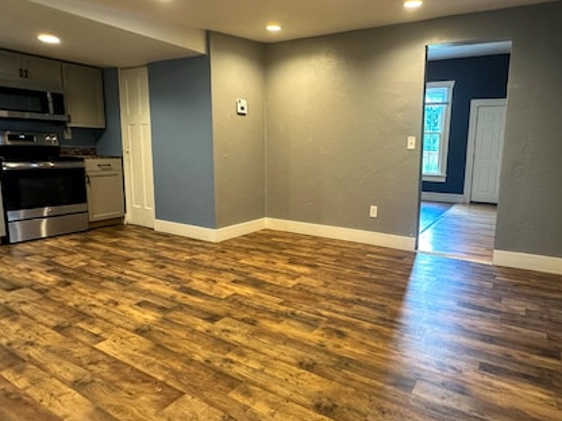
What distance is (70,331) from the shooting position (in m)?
2.43

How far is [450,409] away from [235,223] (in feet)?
11.0

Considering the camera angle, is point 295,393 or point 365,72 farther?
point 365,72

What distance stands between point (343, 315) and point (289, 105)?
2.85 metres

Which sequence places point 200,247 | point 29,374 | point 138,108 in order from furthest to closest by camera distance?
point 138,108 → point 200,247 → point 29,374

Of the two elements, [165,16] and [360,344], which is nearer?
[360,344]

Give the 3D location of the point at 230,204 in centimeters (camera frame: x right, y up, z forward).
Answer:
(-56, 8, 444)

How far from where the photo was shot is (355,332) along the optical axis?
2205 mm

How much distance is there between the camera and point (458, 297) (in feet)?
8.49

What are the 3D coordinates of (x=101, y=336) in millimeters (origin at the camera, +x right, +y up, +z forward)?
(-1025, -742, 2349)

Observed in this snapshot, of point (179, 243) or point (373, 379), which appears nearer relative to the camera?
point (373, 379)

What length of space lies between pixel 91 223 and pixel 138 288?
2528 mm

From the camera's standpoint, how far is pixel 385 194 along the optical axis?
386 centimetres

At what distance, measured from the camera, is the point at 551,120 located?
2778 mm

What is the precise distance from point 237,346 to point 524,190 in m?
2.79

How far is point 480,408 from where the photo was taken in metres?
1.51

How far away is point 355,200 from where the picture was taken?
4104mm

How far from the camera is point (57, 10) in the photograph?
3.04 meters

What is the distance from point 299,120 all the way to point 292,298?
95.6 inches

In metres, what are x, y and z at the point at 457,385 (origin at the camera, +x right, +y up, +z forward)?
(0.88, -0.86, 1.67)

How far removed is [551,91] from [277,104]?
9.79 feet

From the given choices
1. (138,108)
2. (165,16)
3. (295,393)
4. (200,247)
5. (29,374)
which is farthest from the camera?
(138,108)

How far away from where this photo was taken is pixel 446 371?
5.81 feet
